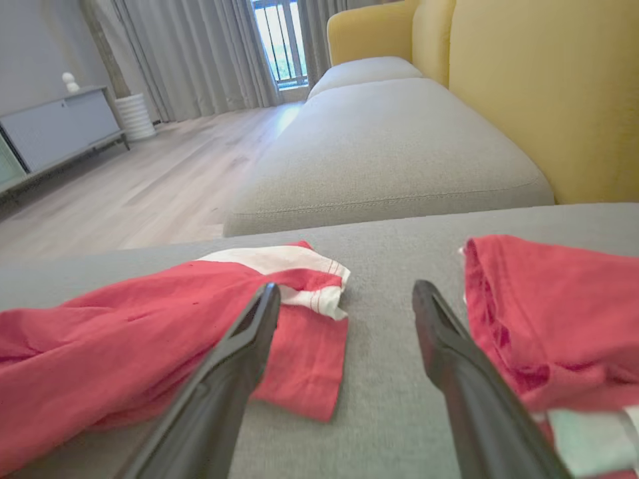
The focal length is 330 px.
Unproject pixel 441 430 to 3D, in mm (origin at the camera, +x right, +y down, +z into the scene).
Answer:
(63, 98, 156)

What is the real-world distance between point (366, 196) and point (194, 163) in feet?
6.154

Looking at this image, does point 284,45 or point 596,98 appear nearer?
point 596,98

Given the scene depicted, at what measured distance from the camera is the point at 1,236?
5.422ft

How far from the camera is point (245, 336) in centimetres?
8.2

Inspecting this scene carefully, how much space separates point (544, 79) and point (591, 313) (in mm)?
563

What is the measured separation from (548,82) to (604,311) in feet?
1.782

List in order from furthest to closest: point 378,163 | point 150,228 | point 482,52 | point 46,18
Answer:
point 46,18 > point 150,228 > point 482,52 > point 378,163

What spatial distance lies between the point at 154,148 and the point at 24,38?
1.052 meters

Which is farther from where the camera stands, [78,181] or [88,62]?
[88,62]

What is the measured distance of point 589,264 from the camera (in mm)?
181

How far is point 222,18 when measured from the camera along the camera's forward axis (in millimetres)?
3252

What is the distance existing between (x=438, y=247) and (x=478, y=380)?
0.817 feet

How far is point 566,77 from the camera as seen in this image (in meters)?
0.484

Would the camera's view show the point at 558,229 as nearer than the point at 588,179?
Yes

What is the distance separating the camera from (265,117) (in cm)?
304.4

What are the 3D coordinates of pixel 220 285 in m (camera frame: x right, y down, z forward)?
(-0.067, 0.032, 0.226)

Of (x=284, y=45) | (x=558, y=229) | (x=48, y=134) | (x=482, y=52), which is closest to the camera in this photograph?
(x=558, y=229)

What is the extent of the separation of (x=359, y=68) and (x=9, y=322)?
1.995 metres

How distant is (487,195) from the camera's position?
18.99 inches

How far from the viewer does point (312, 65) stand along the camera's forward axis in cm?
334.0

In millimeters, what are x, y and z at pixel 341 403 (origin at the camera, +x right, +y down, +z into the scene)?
(13, 93, 178)

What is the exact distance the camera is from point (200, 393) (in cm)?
6.6
